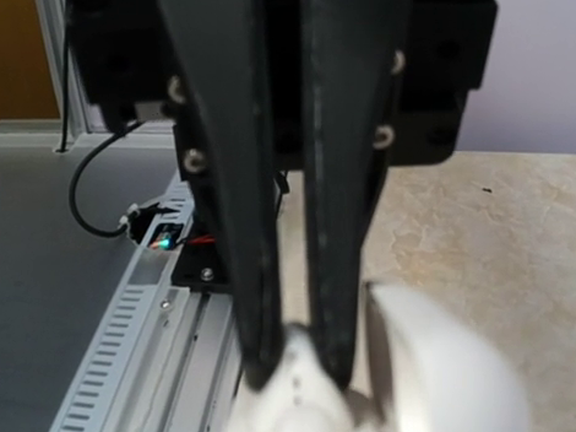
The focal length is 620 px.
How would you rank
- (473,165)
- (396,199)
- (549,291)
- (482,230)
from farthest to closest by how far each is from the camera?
(473,165) > (396,199) > (482,230) > (549,291)

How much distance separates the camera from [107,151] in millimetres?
782

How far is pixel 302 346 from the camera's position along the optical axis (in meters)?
0.09

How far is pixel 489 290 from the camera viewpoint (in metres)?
0.54

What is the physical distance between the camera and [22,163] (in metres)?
0.77

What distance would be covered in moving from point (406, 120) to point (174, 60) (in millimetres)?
69

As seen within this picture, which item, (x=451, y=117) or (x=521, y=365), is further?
(x=521, y=365)

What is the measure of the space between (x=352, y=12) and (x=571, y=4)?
68.1cm

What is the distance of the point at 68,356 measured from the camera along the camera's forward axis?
0.49 m

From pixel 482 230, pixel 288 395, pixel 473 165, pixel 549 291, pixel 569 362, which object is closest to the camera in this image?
pixel 288 395

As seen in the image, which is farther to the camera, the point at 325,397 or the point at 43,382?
the point at 43,382

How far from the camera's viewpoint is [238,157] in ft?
0.33

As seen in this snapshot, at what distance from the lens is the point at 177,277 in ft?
1.83

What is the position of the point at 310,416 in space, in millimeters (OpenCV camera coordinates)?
(3, 28, 85)

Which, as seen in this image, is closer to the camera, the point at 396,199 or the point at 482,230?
the point at 482,230

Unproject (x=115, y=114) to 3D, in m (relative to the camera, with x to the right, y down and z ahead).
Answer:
(-0.045, -0.026, 0.157)

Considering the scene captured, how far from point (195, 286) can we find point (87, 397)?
0.14 meters

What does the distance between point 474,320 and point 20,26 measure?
75.9 cm

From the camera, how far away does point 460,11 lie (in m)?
0.14

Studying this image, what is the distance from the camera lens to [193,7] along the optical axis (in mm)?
107

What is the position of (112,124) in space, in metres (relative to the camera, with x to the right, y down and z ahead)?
(-0.047, -0.024, 0.161)

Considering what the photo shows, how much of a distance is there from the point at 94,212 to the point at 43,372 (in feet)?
0.75

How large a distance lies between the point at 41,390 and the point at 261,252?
43.5 centimetres
